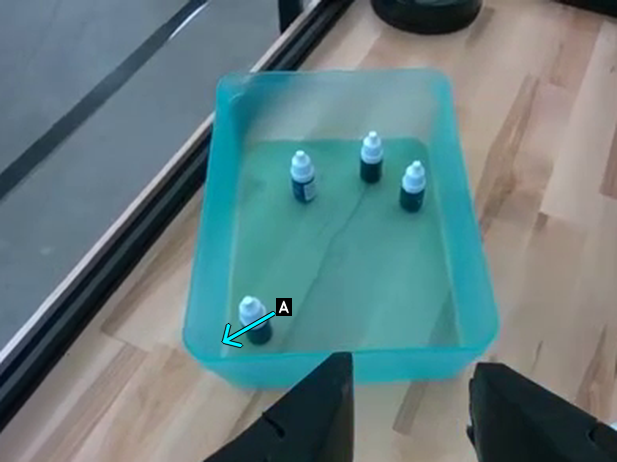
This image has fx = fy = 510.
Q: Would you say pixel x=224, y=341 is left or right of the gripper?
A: Left, as far as I can tell.
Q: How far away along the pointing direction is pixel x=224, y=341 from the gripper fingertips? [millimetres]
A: 232 mm in the pointing direction.
